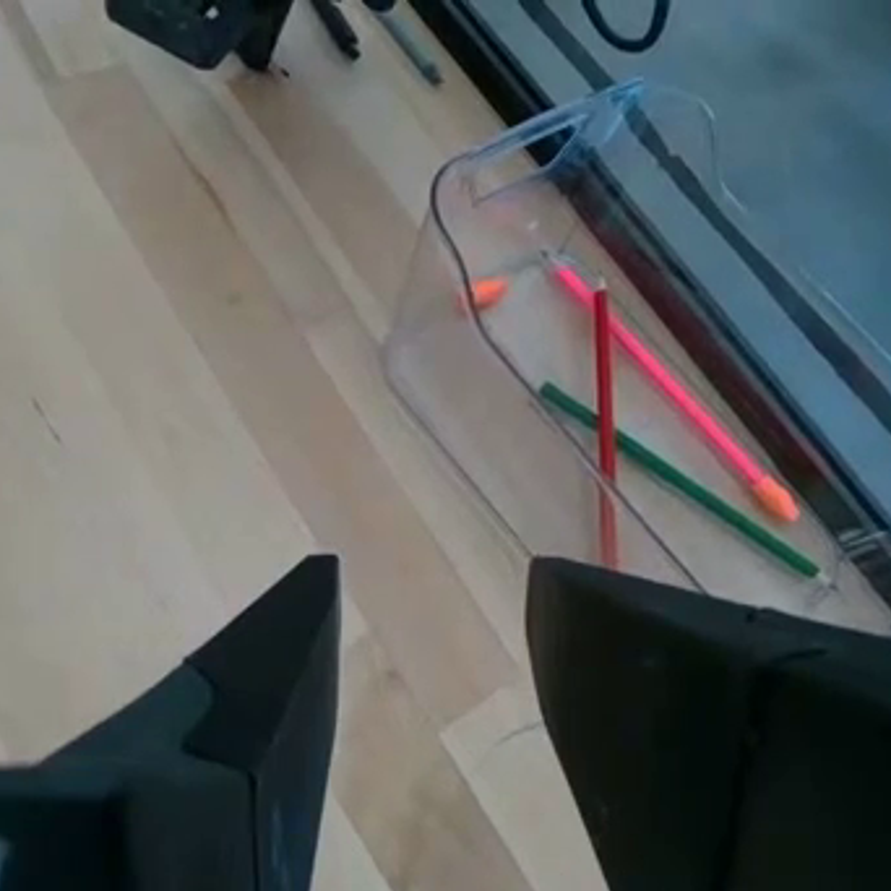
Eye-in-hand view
Side of the red stick located at (603,303) the gripper is on (as seen in the image): left
Measured along the camera's axes, the move that sends the red stick located at (603,303) to where the green stick located at (673,478) is comes to 0.025 metres right, 0.091 metres down and 0.031 metres back.
